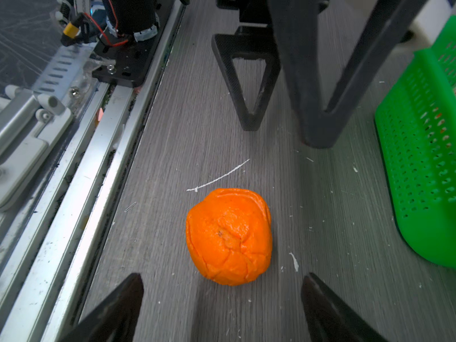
Would the green perforated plastic basket at (x=449, y=187) be left of centre in a horizontally flipped copy of this image?
yes

If you cut the photo in half but wanted to keep the part of the green perforated plastic basket at (x=449, y=187), which half would you throw away, right or left?
left

